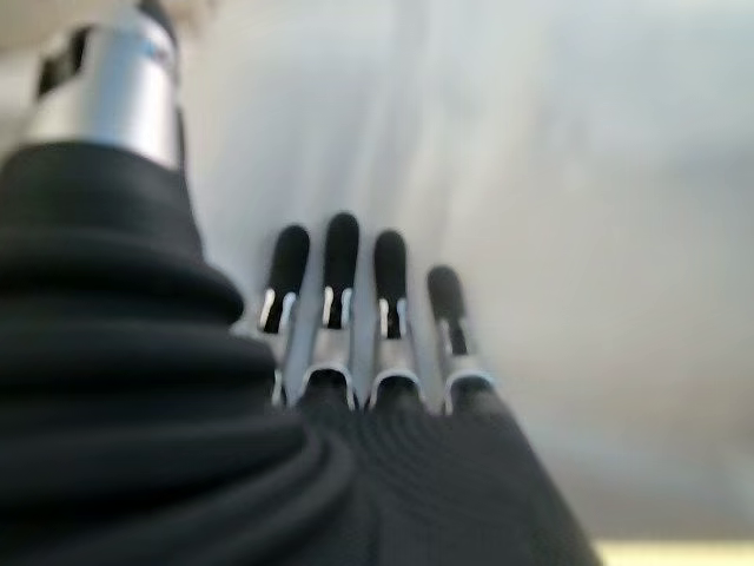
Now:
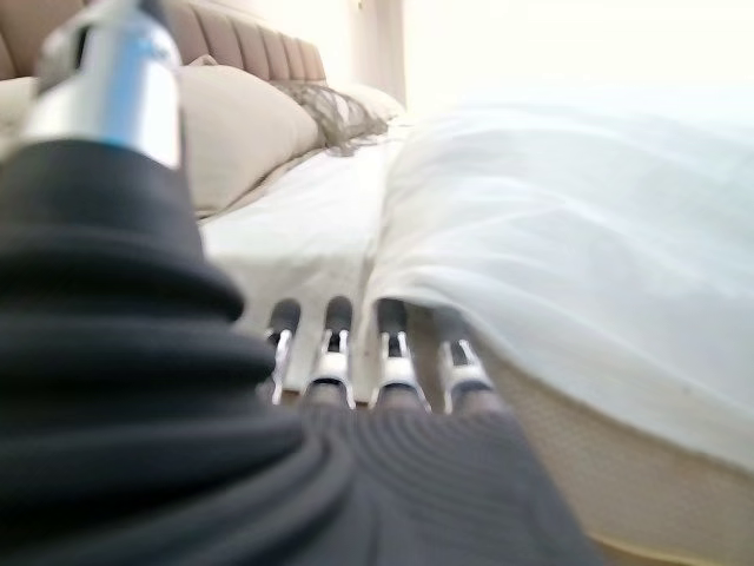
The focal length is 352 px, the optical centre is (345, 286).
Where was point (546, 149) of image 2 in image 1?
out of view
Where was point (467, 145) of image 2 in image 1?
out of view
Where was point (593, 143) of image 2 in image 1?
out of view
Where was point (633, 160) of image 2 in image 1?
out of view
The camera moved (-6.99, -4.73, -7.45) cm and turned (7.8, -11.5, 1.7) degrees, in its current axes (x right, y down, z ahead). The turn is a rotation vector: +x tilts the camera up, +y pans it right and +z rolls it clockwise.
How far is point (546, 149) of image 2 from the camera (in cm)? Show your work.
In image 1: out of view, so can't triangulate
Depth ≈ 26.6 cm
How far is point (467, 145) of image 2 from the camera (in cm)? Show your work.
In image 1: out of view, so can't triangulate
Depth ≈ 28.0 cm
